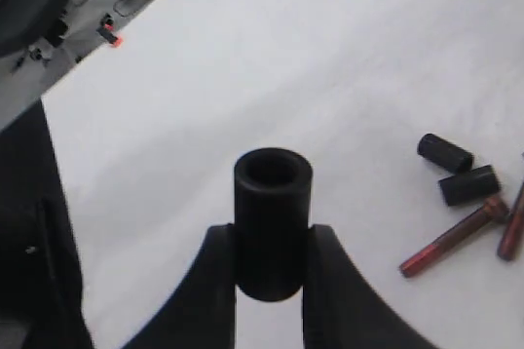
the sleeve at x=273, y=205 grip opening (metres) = 0.017
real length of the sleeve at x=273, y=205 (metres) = 0.036
